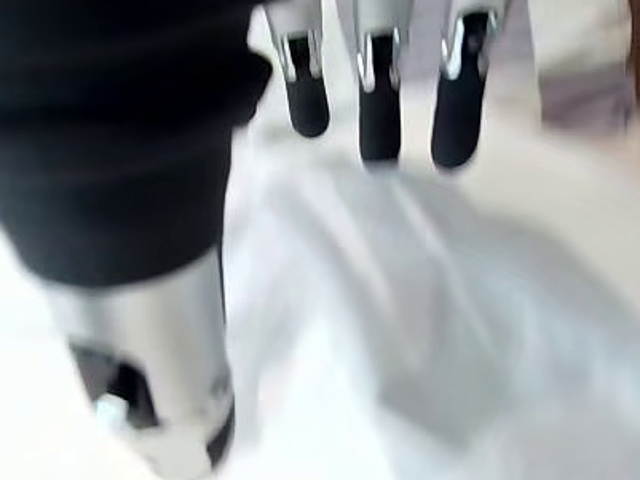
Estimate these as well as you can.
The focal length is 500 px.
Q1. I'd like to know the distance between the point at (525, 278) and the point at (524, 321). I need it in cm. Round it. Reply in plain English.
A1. Around 2 centimetres.

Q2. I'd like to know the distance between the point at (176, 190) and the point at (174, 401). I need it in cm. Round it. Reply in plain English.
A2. Around 3 centimetres.

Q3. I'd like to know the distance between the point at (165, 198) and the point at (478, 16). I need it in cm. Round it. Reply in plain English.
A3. Around 11 centimetres.

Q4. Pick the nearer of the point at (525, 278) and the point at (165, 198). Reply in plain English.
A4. I'd say the point at (165, 198).

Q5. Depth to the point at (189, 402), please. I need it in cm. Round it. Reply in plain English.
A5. 8 centimetres from the camera.

